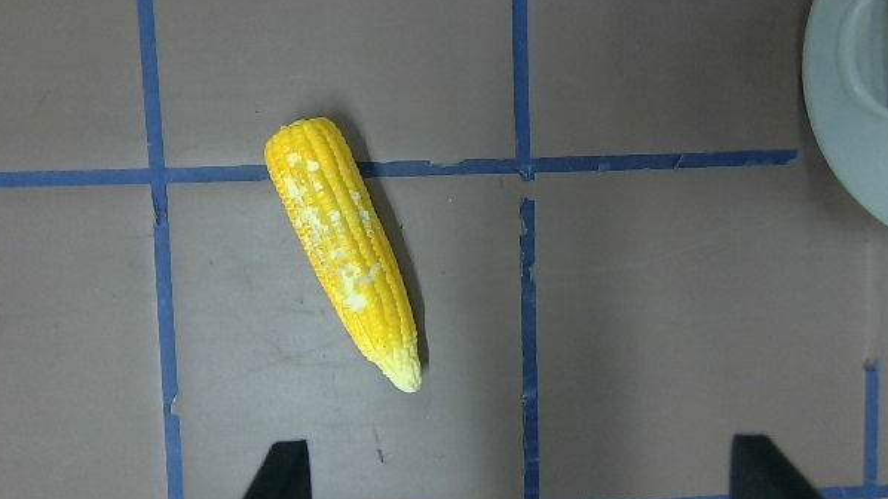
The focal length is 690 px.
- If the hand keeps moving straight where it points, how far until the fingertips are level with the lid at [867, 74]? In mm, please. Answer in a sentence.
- The forward distance from the fingertips along the approach axis to the lid at [867, 74] is 216 millimeters.
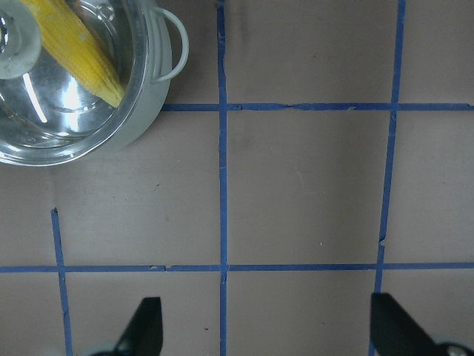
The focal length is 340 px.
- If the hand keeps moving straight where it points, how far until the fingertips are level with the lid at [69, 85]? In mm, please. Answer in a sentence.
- The forward distance from the fingertips along the approach axis to the lid at [69, 85] is 282 millimeters.
